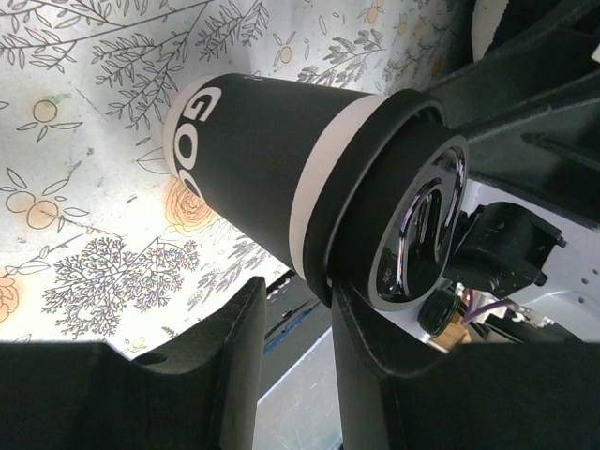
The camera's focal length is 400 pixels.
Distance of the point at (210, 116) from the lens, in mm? It's roughly 171 millimeters from the lens.
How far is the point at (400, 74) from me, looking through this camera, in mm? 344 millimeters, roughly.
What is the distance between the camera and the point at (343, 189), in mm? I'd estimate 124 millimeters.
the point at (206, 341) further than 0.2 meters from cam Nope.
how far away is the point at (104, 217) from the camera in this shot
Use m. About 0.187 meters from the camera.
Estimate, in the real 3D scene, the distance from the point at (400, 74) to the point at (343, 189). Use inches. About 10.2 inches, straight-line.
